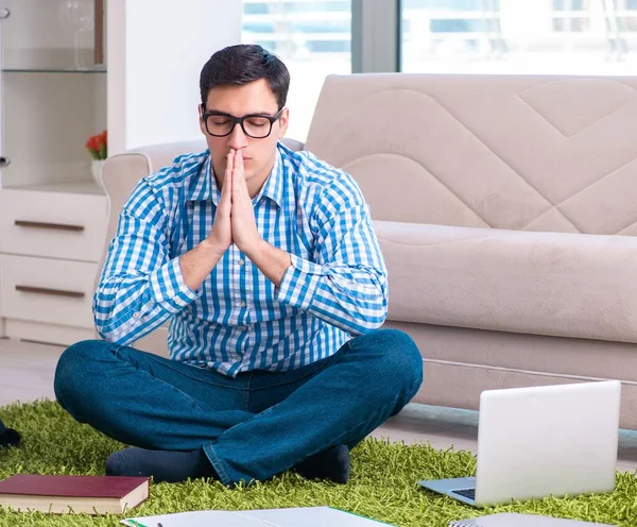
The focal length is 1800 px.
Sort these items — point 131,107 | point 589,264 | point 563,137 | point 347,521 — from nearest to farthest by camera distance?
point 347,521
point 589,264
point 563,137
point 131,107

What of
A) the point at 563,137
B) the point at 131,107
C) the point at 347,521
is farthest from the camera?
the point at 131,107

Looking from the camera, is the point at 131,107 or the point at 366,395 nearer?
the point at 366,395

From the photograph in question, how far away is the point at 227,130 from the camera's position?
315cm

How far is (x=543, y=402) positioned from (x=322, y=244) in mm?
574

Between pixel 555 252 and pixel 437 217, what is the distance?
104 cm

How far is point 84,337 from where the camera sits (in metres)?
5.93

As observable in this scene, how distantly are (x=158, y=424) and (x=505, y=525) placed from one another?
0.72m

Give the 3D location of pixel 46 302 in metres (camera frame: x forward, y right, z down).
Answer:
(6.02, -0.91, 0.13)

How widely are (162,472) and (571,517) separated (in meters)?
0.72

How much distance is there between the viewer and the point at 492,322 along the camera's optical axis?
13.1ft

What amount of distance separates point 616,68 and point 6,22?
6.89 feet

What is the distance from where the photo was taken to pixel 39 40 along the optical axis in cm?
628

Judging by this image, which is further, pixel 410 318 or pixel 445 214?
pixel 445 214

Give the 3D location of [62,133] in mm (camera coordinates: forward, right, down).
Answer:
(6481, -925, -469)

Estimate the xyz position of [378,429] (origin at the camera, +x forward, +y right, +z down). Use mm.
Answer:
(4253, 142, 394)

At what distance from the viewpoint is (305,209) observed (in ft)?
10.9

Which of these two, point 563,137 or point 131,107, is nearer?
point 563,137

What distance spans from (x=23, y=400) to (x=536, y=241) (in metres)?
1.46

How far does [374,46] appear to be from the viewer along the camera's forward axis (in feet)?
22.4

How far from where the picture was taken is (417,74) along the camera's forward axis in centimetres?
521

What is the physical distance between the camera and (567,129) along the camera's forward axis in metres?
4.74

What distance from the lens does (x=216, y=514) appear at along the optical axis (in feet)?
8.92
